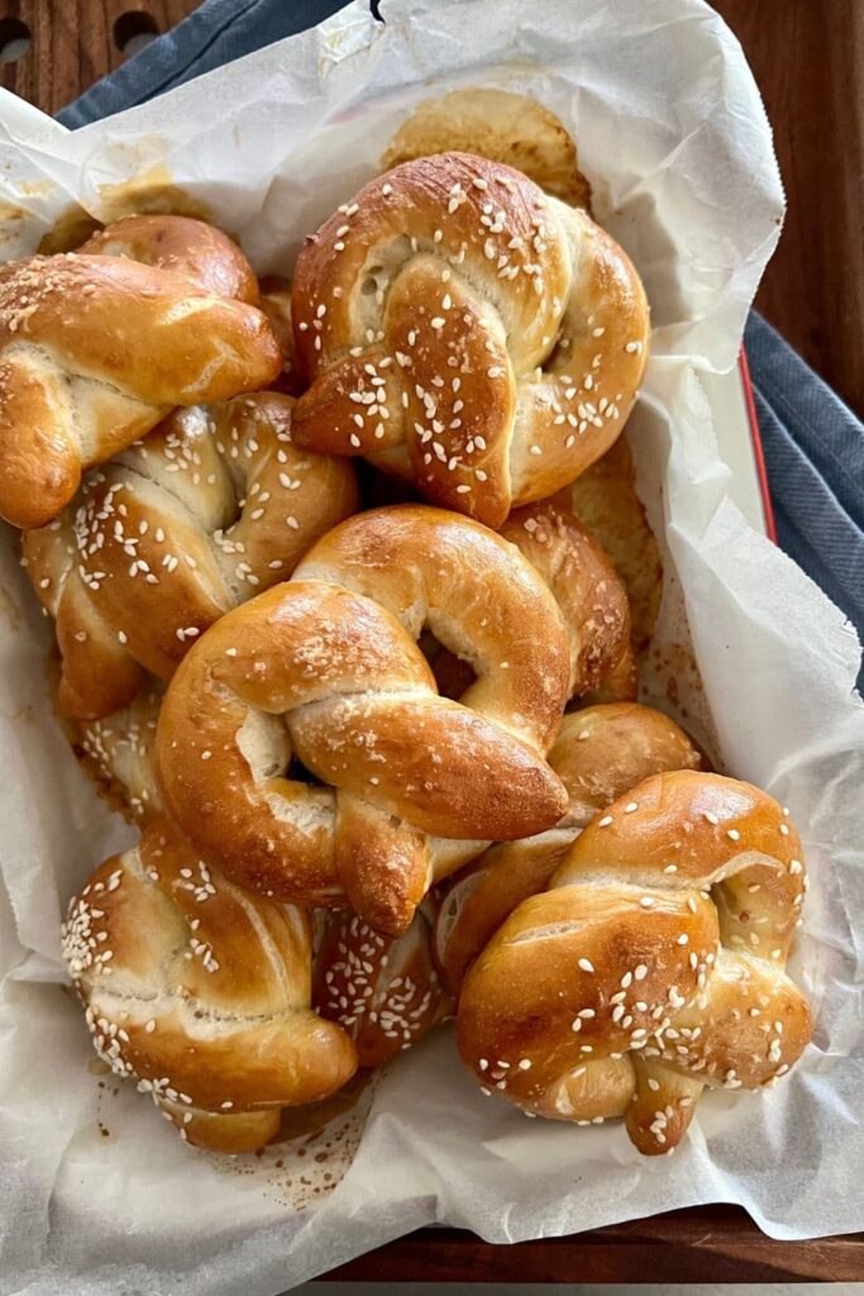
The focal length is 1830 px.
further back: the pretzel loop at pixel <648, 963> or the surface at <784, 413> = surface at <784, 413>
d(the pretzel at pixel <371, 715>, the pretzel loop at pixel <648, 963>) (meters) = 0.085
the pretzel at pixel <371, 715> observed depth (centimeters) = 40.7
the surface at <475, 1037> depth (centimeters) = 42.6
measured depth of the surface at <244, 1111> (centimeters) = 44.5
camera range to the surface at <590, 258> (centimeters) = 44.8
